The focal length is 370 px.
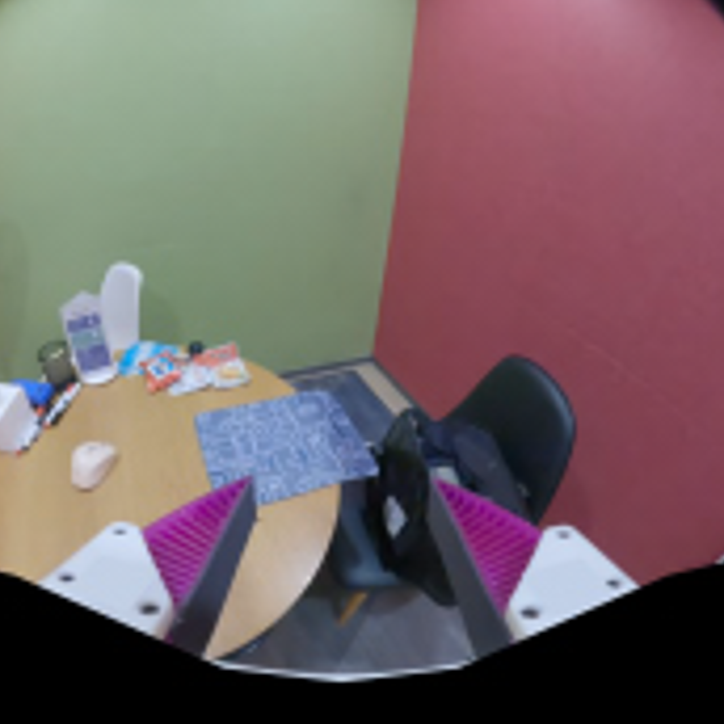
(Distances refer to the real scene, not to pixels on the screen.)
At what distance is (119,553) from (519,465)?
35.46 inches

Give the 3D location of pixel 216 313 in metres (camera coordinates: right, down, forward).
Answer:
(-0.683, -0.226, 1.637)

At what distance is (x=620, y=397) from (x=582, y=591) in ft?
3.907

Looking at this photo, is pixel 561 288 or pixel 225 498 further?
pixel 561 288

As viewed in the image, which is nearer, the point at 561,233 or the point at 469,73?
the point at 561,233

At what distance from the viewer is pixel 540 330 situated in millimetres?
1215

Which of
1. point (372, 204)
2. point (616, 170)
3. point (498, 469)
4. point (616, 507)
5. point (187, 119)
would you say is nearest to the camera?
point (498, 469)

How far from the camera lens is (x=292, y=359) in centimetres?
201.3

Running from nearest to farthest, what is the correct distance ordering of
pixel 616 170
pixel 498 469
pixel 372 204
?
pixel 498 469, pixel 616 170, pixel 372 204

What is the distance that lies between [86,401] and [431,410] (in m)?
1.576

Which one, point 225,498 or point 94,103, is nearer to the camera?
point 225,498

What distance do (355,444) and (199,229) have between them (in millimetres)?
1199

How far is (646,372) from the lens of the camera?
2.853 ft

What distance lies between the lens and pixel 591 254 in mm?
969

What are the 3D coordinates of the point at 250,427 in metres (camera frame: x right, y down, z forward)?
(-0.213, 0.127, 0.681)

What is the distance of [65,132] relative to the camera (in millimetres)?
821

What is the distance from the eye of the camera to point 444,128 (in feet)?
4.447

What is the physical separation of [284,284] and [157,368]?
106.4cm

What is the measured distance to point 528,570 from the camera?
82 millimetres

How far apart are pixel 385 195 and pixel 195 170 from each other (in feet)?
3.079

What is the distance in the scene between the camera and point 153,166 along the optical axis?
1.126m

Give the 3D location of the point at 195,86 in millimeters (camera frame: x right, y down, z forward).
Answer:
(-634, -1075, 1018)

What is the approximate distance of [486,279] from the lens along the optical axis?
1.394 metres
